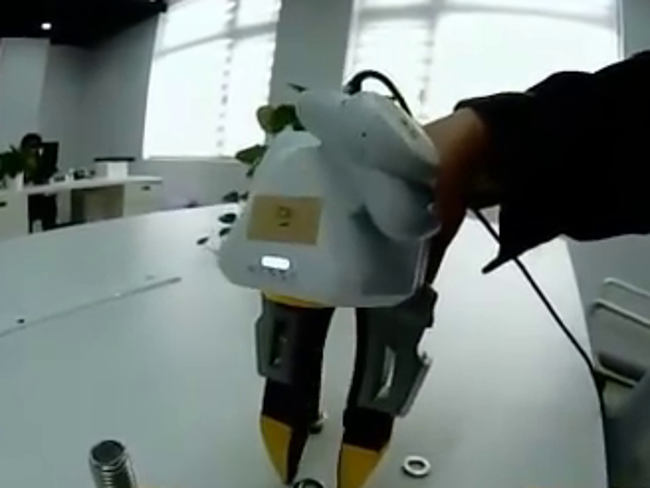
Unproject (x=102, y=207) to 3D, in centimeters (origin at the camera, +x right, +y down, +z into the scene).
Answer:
(-180.3, -35.9, 307.0)

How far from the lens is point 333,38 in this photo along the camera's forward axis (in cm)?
283.1

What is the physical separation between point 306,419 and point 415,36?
2.799 m

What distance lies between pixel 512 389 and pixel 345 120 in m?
0.344

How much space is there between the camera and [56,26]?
4.320m

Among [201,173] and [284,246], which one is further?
[201,173]

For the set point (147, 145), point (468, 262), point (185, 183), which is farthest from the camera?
point (147, 145)

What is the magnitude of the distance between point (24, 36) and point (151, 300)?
5.880 m

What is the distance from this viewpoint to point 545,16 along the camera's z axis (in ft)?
6.529

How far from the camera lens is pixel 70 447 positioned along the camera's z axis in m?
0.221

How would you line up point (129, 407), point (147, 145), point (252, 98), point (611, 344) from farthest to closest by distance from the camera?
point (147, 145) → point (252, 98) → point (611, 344) → point (129, 407)

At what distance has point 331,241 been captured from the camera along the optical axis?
13.1cm

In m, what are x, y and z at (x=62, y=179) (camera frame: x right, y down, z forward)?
(-2.210, -0.635, 3.038)

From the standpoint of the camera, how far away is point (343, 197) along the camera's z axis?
0.133m

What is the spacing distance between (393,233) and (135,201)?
3.460m

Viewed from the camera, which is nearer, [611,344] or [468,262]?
[468,262]

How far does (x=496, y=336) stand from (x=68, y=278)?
0.635 m

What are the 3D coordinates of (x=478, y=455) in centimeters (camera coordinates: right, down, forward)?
(11.3, 15.0, 26.1)

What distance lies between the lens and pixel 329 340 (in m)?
0.442

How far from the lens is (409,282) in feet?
0.497

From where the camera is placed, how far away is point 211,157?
367.7 centimetres

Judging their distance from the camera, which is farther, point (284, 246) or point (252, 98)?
point (252, 98)

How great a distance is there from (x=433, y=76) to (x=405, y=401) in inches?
103.85
